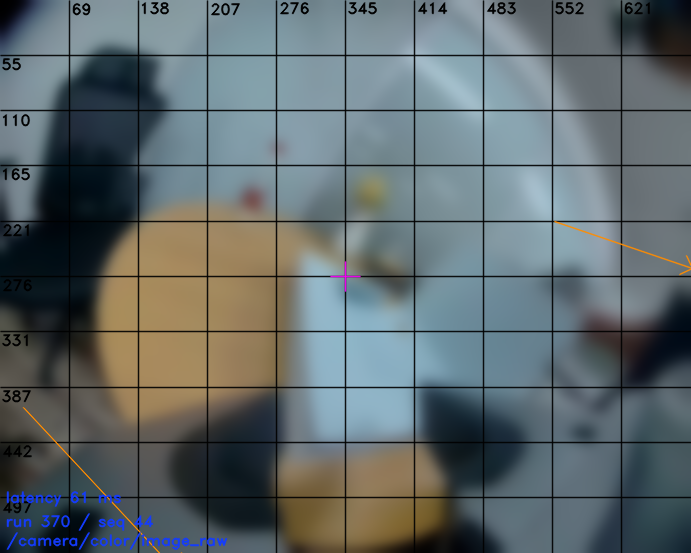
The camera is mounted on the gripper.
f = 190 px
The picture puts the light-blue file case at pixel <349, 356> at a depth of 17.8 cm.
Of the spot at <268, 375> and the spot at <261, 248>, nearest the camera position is the spot at <268, 375>.
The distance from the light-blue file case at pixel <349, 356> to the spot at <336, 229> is 91.3 cm.
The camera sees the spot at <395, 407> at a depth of 14.7 cm.
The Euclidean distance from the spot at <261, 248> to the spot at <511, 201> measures 149.0 cm.
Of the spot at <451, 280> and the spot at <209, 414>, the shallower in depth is the spot at <209, 414>.
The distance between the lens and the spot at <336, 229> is 102.4 cm.
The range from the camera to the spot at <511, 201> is 98.4 cm.
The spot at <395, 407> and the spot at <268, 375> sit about 12.8 cm from each other.
